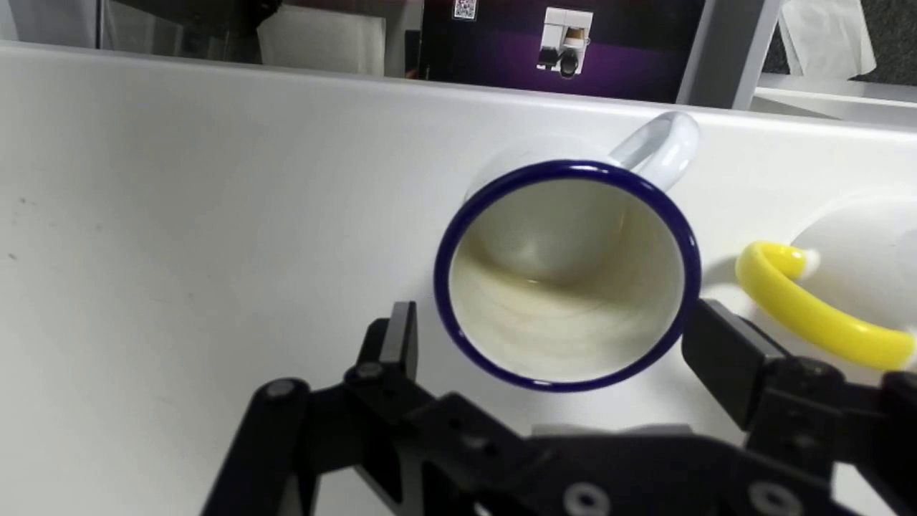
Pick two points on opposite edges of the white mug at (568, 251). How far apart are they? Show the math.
Physical size ≈ 8.4 cm
Edge pixels: (437, 253), (697, 250)
Size in pixels = √((697 - 437)² + (253 - 250)²) = 260 px
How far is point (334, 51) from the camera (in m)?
0.38
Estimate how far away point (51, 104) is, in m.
0.25
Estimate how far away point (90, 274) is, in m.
0.29
